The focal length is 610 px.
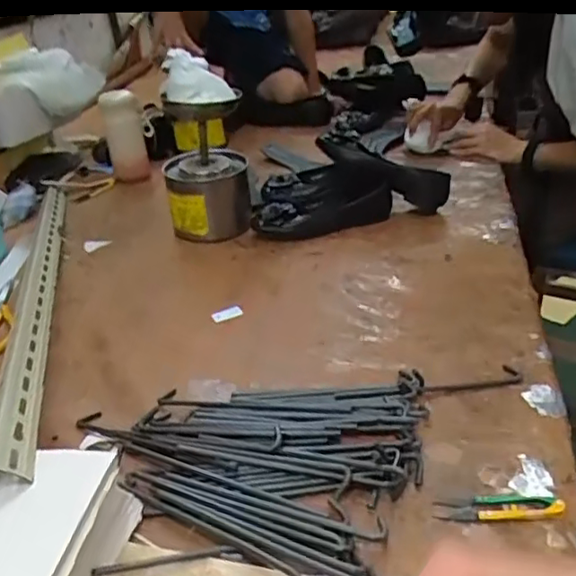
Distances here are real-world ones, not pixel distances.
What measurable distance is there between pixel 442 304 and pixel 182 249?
1.405ft

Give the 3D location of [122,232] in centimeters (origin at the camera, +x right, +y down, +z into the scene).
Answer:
(-28.8, -9.6, 106.2)

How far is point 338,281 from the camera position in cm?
85.9

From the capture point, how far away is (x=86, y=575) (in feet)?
1.517

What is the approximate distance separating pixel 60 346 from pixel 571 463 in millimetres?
599

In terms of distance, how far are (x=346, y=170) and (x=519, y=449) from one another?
591 millimetres

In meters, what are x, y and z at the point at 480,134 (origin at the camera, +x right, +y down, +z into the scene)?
(0.410, -0.328, 1.299)

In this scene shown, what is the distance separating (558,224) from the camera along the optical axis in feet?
3.893

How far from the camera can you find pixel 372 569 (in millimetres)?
465

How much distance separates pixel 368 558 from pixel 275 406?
194 millimetres

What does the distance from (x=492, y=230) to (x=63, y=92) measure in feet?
2.778

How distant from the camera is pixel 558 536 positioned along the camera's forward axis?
1.586ft

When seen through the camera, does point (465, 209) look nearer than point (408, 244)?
No

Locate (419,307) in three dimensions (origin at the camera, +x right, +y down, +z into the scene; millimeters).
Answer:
(171, 25, 795)

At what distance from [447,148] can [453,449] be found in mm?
871

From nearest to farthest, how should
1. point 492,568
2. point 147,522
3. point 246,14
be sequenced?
point 492,568 < point 147,522 < point 246,14

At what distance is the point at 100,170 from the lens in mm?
1311

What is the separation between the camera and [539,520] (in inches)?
19.50

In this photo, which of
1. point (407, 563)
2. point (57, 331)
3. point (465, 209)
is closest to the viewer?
point (407, 563)

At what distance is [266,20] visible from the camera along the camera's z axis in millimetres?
1637

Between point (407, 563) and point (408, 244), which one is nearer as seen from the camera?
point (407, 563)

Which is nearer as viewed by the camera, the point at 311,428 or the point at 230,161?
the point at 311,428

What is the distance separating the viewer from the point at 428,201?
3.465ft
